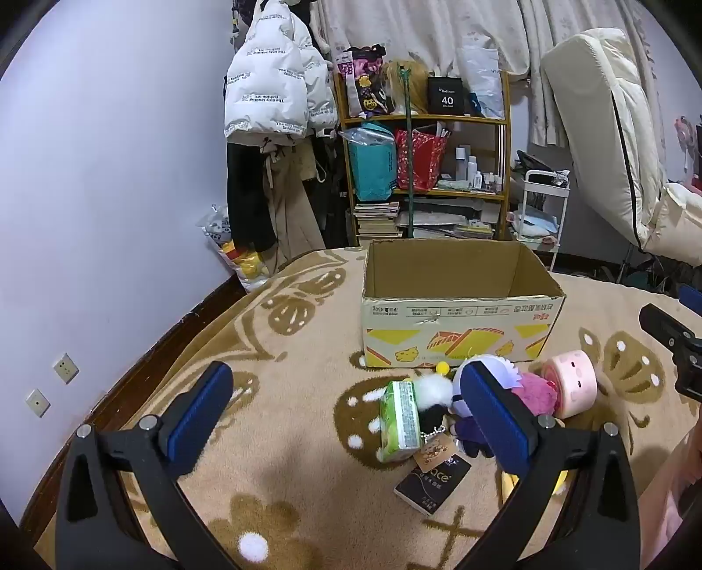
Distance to the white puffer jacket at pixel 272,88 exceeds distance to the green tissue pack at pixel 399,421 by how much? [cm] 44.0cm.
Between the wooden shelf at pixel 468,194 and the dark card pack at pixel 432,482, which is at greater depth? The wooden shelf.
Compute the depth of the black-and-white plush at pixel 434,394 in camera coordinates. [cm] 24.6cm.
Could you estimate how far the surface at 205,260 is from the camera? [cm] 113.1cm.
Does the gap between the lens and the tan patterned blanket at pixel 285,460 exceed 39cm? (Y/N) N.
